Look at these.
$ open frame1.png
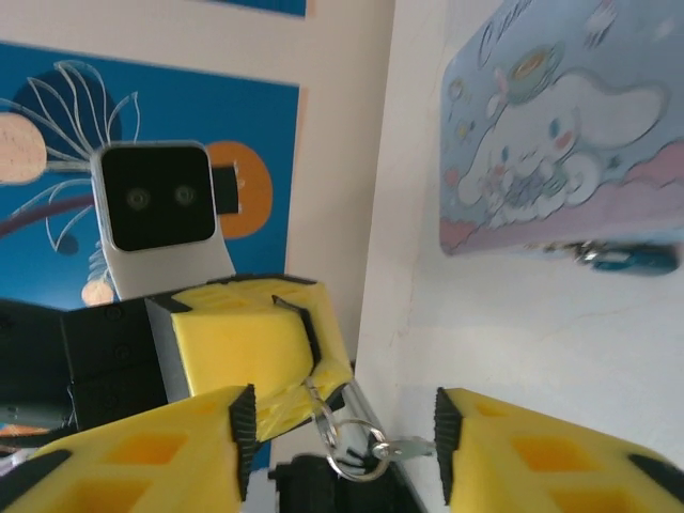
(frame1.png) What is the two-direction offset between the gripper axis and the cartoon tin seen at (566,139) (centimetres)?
8.9 cm to the right and 3.9 cm up should do it.

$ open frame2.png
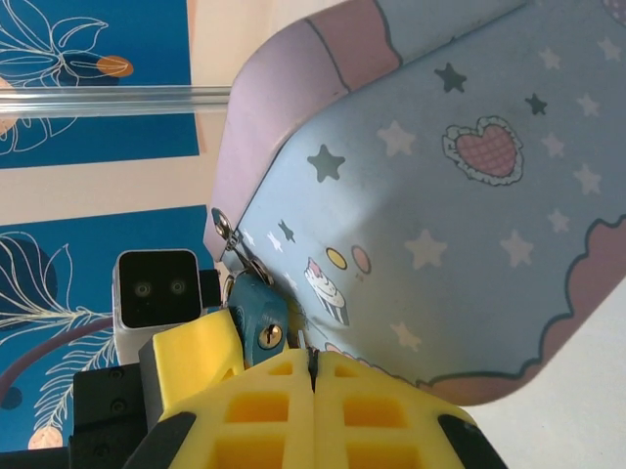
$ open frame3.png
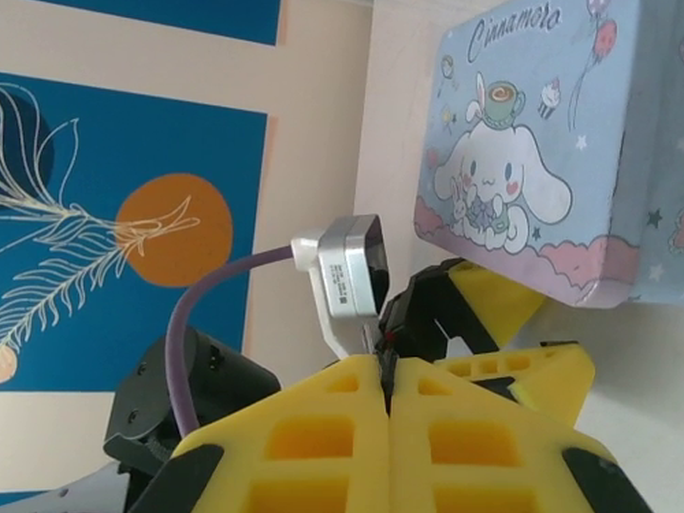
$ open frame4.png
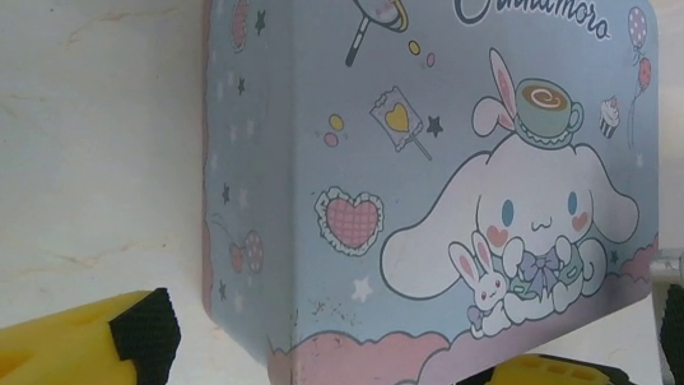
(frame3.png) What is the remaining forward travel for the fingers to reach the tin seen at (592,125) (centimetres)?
Approximately 11.3 cm.

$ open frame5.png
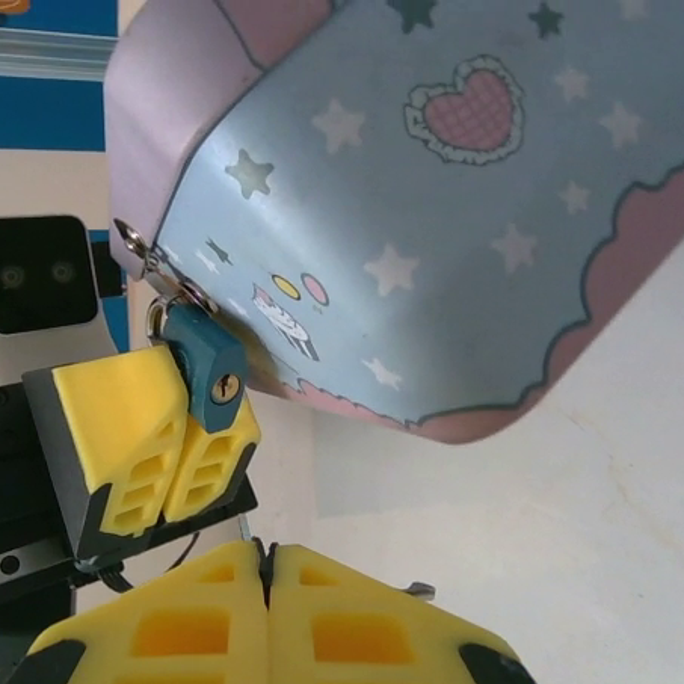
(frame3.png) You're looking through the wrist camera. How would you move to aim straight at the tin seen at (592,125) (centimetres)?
About 7.2 cm to the right and 0.8 cm up.

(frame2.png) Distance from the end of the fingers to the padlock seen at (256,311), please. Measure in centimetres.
About 3.1 cm from the padlock seen at (256,311).

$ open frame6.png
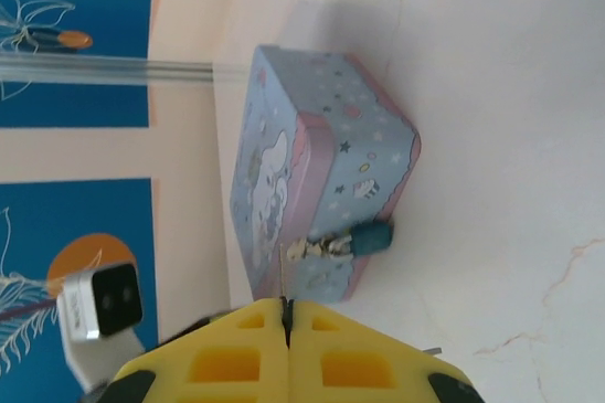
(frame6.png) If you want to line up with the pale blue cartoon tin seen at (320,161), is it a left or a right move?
Right for the pale blue cartoon tin seen at (320,161).

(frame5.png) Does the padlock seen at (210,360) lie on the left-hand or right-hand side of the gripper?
Pretty sure it's left.

